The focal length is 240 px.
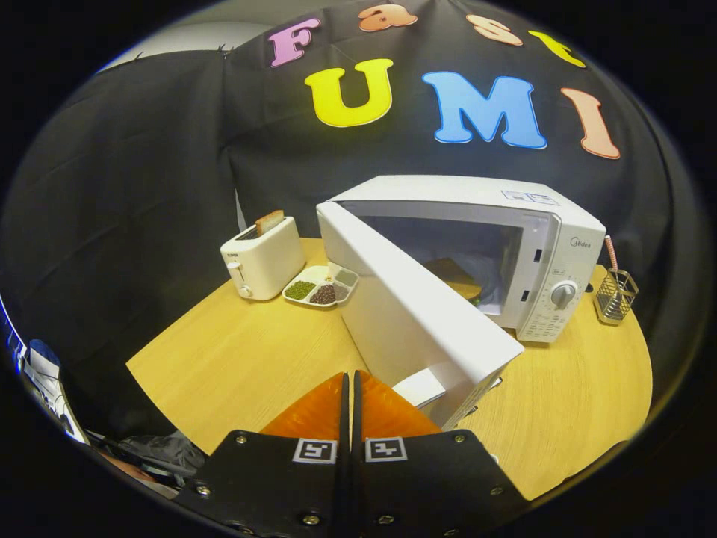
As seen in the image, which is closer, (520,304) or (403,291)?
(403,291)

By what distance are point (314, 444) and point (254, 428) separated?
316 mm

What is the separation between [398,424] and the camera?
0.272 feet

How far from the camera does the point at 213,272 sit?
36.31 inches

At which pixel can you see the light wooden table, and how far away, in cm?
(241, 351), 42.0 cm

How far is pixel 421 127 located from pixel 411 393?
0.749m

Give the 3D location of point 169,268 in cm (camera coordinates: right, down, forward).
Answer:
(-71.7, -1.1, 72.6)

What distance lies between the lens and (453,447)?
5.6cm

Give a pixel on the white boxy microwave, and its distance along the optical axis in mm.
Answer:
[541, 254], 257 mm

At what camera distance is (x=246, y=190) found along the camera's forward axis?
0.940 metres

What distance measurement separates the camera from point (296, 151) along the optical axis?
0.769 metres

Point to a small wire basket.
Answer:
(615, 295)

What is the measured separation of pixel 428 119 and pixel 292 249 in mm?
591

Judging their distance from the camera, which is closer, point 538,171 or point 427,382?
point 427,382

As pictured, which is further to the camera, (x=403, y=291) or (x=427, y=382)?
(x=403, y=291)

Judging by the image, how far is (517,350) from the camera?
0.314 ft

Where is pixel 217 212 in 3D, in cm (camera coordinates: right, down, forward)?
(-59.3, -28.1, 89.0)

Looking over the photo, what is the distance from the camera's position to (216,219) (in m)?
0.890

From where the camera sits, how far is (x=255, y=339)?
0.448 m

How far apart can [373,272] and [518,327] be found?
306 mm

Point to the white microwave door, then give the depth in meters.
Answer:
(417,314), 0.135 meters

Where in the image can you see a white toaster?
(263, 258)
